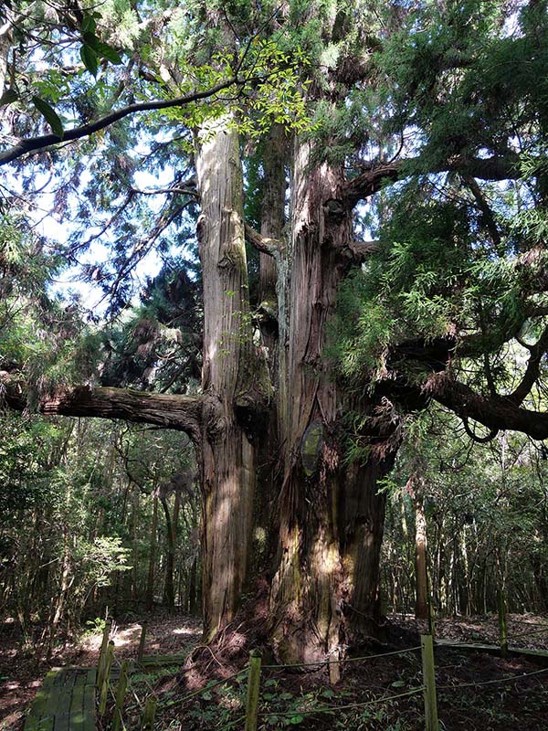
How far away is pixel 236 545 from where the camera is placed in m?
5.79

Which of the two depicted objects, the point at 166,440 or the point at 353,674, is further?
the point at 166,440

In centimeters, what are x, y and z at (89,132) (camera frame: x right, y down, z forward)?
(-68, -86, 185)

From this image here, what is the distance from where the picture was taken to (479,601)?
594 inches

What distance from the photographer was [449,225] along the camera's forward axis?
14.4 feet

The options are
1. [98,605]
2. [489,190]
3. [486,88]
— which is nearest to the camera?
[486,88]

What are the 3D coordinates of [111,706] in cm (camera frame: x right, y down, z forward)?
(-186, 391, 579)

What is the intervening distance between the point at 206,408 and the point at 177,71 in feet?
16.2

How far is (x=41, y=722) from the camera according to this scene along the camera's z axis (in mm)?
5199

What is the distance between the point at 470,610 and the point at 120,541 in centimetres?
1061

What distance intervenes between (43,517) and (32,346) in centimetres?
500

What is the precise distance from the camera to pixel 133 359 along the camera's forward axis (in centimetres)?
863

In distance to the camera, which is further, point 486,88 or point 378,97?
point 378,97

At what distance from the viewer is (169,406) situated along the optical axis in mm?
6066

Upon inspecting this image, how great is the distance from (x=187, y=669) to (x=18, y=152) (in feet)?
17.2

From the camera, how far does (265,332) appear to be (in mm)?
7941

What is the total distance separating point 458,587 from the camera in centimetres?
1593

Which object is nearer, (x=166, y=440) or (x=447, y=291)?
(x=447, y=291)

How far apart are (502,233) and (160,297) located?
6755 millimetres

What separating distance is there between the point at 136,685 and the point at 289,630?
235 cm

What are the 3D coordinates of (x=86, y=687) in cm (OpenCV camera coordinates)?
(-237, 406, 636)

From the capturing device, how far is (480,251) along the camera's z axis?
4.06 m

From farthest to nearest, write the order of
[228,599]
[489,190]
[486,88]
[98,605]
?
[98,605]
[228,599]
[489,190]
[486,88]
